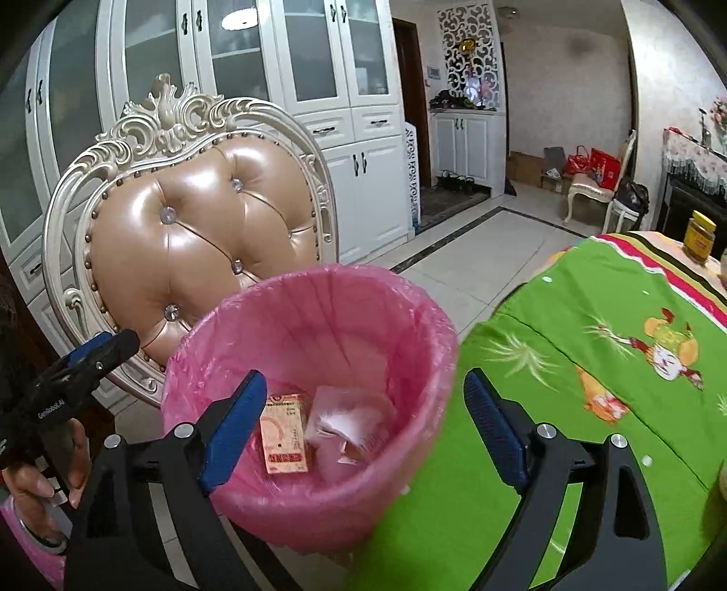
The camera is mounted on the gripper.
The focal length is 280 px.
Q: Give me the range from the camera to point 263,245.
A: around 0.410 meters
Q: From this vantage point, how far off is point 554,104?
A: around 2.318 meters
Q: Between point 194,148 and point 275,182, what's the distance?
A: around 0.156 meters
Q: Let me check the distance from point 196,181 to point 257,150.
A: around 0.131 meters
